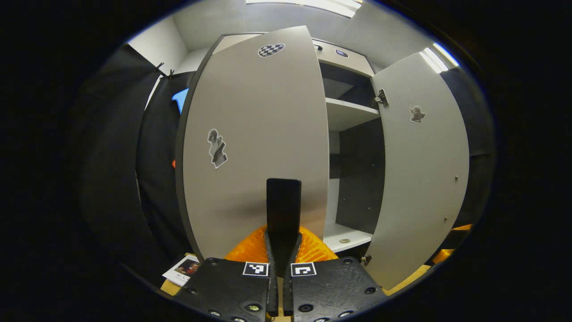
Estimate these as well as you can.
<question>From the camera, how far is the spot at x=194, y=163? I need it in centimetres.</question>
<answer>18.6 cm.</answer>
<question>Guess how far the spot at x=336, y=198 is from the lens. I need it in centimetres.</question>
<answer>52.3 cm.</answer>
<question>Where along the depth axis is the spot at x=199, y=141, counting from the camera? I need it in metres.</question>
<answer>0.187 m.</answer>
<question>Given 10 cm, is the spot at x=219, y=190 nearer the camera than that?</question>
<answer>No.</answer>
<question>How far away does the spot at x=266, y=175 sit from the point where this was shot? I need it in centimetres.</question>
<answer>20.0 cm.</answer>
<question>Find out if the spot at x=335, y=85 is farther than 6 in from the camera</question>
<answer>Yes.</answer>
